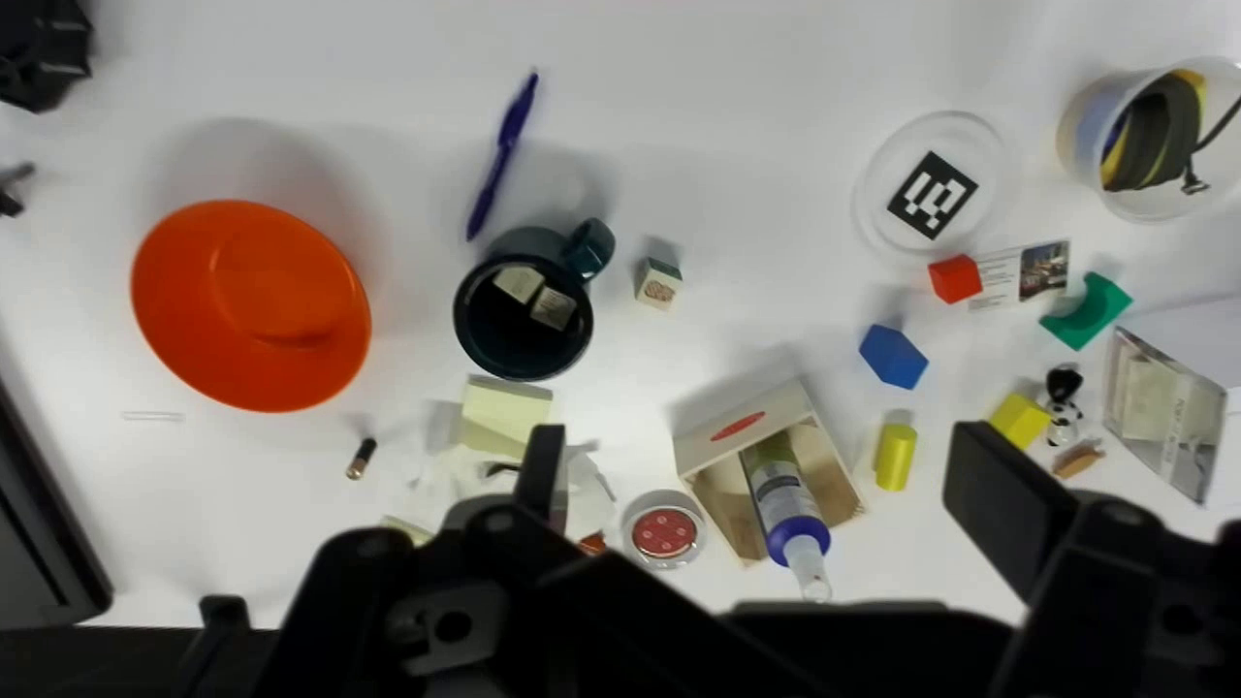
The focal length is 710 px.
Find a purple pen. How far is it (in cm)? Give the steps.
Position in the image: (504, 149)
Endpoints: (469, 240), (533, 70)
Span in the image = sqrt((533 - 469)^2 + (240 - 70)^2) = 182 px
True span ≈ 14.2 cm
Distance = focal length * true span / span in the image = 710 * 14.2 / 182 = 55.4 cm
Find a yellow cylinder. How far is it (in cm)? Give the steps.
Position in the image: (894, 458)
Endpoints: (887, 491), (900, 423)
Span in the image = sqrt((900 - 887)^2 + (491 - 423)^2) = 69 px
True span ≈ 6.9 cm
Distance = focal length * true span / span in the image = 710 * 6.9 / 69 = 71.0 cm
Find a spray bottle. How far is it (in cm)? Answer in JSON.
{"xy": [786, 494], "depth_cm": 59.1}
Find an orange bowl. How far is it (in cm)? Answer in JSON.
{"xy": [183, 319], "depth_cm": 58.3}
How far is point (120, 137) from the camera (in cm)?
54.8
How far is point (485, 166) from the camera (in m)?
0.566
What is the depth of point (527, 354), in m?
0.571
